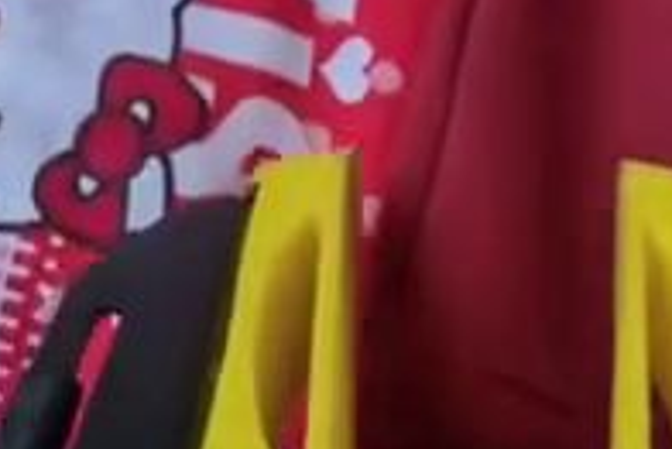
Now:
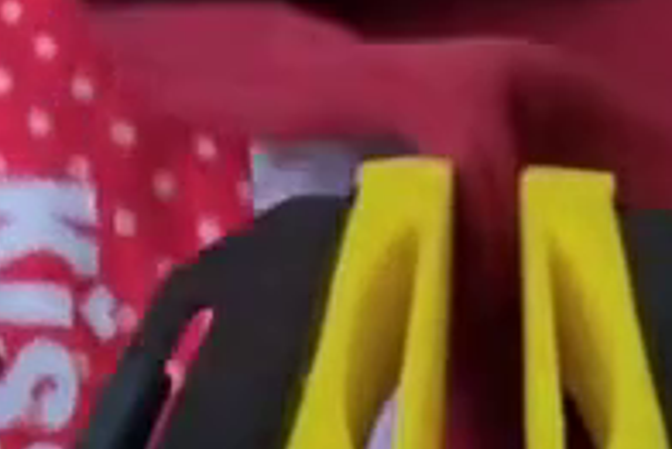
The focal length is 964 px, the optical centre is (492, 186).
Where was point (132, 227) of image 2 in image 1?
out of view
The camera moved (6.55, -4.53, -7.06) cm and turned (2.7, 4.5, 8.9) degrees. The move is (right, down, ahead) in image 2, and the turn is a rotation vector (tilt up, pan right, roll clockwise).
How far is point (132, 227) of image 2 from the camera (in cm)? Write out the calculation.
Match in image 1: out of view, so can't triangulate
Depth by eye ~ 27.6 cm
